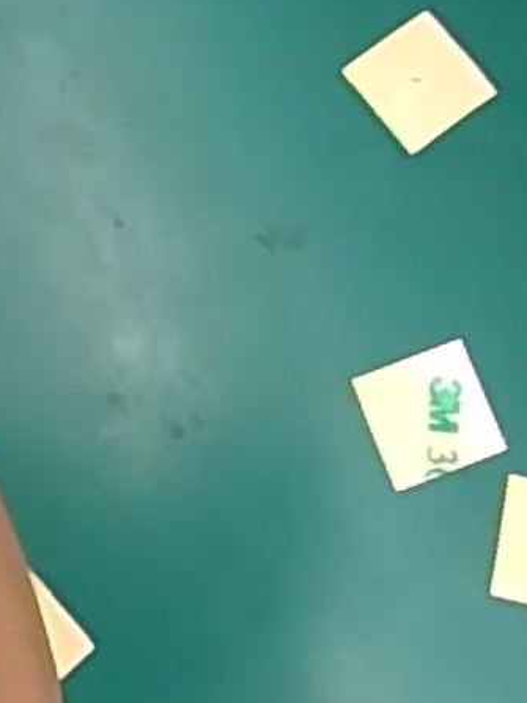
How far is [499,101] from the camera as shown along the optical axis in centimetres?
16.7

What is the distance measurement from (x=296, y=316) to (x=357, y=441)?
0.018 m

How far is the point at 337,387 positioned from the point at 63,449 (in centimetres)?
3.6

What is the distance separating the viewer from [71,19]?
163 millimetres

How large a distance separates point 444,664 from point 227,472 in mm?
35

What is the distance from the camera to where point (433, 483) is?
15.9cm

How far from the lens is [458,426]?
0.160 m

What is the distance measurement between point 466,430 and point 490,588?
20mm

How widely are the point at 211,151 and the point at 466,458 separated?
0.052 meters

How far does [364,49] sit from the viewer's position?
0.167 m

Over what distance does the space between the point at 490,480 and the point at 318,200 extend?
0.042 meters

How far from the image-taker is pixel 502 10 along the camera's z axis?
0.171 metres

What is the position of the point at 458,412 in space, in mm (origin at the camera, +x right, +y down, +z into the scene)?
(25, 8, 160)

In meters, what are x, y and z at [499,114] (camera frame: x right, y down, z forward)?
(0.032, -0.032, 0.167)

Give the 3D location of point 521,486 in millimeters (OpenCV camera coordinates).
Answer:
(32, 17, 160)

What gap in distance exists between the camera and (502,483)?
160 millimetres

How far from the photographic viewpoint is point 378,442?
15.9 centimetres

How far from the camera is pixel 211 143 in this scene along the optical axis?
162mm
